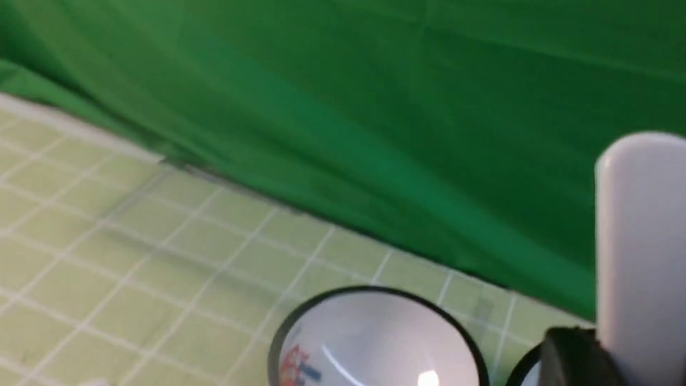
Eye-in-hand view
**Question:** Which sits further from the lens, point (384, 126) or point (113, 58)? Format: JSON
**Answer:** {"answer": "point (113, 58)"}

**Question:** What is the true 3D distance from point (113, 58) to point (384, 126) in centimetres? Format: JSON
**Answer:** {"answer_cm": 23.4}

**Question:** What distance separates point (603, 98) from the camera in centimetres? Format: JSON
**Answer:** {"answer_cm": 38.7}

